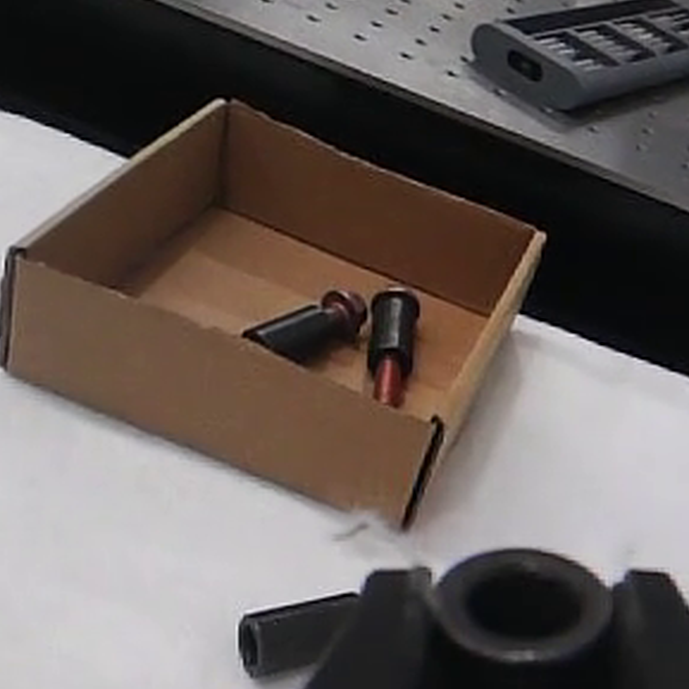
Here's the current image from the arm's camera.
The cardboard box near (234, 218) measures 15.3 cm across.
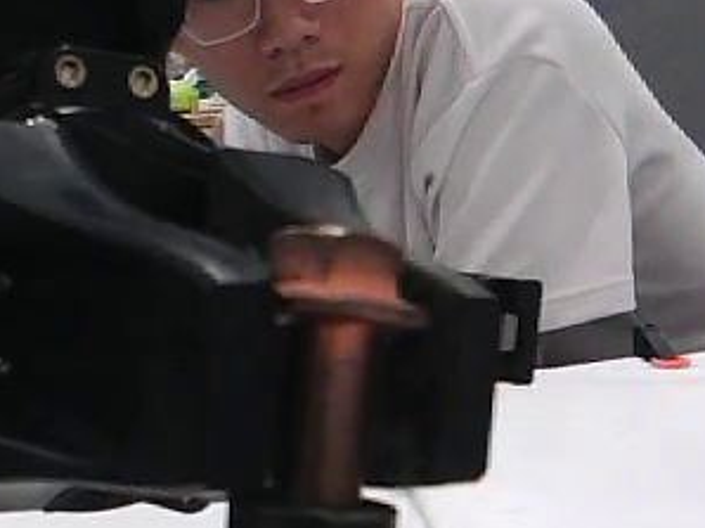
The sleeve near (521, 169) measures 12.4 cm across.
